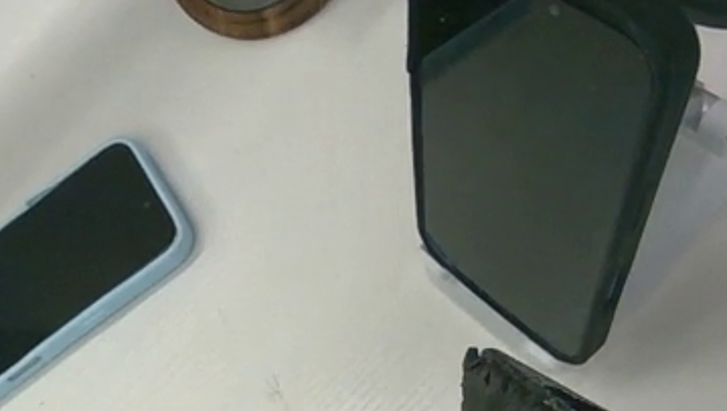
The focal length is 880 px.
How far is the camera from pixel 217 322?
1.187 feet

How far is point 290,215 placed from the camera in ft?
1.222

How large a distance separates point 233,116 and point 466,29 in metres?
0.196

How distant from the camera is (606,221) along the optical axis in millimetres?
231

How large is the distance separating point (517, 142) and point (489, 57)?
26 mm

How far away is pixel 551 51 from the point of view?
207mm

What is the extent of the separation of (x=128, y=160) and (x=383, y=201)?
12.1 centimetres

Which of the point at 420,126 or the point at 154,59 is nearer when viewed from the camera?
the point at 420,126

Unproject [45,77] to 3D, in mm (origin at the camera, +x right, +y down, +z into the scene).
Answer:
(-168, -68, 448)

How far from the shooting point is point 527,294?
11.47 inches

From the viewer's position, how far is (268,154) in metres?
0.388

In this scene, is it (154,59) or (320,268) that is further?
(154,59)

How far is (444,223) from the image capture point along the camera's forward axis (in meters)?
0.306

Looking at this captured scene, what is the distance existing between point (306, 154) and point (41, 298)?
0.136m

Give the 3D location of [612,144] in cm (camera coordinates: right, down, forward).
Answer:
(5.5, -1.3, 21.1)

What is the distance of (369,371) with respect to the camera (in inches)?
13.21

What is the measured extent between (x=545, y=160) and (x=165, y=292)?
199 millimetres

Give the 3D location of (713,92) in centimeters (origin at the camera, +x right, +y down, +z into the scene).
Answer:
(12.5, -4.0, 34.6)

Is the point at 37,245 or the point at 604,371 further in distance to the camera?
the point at 37,245

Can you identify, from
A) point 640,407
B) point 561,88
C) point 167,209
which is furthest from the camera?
point 167,209

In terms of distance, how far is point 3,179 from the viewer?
0.429 metres

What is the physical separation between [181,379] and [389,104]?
5.74 inches

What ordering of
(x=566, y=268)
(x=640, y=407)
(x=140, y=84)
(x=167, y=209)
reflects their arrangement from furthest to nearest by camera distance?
(x=140, y=84) → (x=167, y=209) → (x=640, y=407) → (x=566, y=268)
